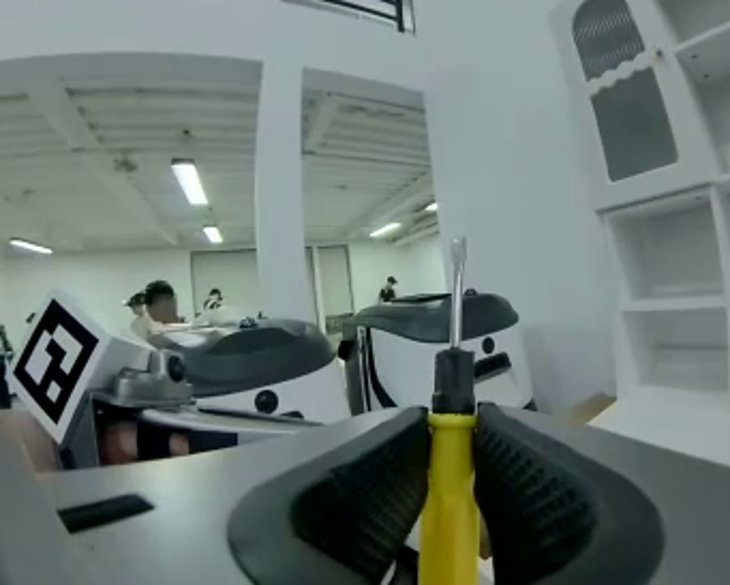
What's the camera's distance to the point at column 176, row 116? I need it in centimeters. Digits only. 246.2
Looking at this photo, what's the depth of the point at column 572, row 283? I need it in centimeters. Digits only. 106.0
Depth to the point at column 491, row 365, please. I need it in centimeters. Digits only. 100.5
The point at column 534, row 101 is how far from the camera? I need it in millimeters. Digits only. 1097
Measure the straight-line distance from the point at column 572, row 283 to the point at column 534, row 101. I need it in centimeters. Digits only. 80.9
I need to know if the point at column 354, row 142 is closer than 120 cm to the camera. No
